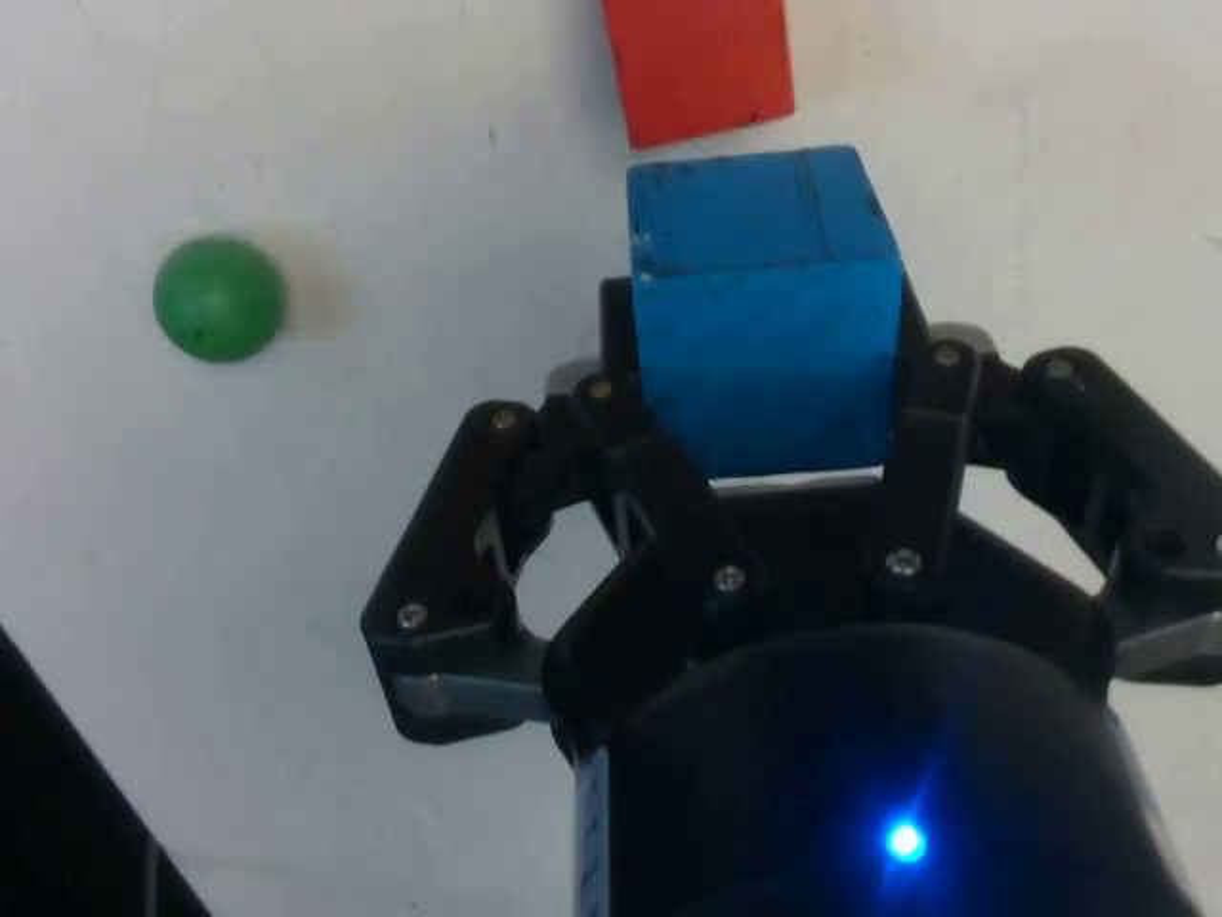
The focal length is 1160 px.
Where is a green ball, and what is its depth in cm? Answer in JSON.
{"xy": [220, 297], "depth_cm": 39.3}
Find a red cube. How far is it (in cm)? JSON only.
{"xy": [699, 65], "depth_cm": 33.2}
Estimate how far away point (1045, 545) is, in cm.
49.3
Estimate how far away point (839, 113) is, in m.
0.387
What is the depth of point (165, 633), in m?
0.546
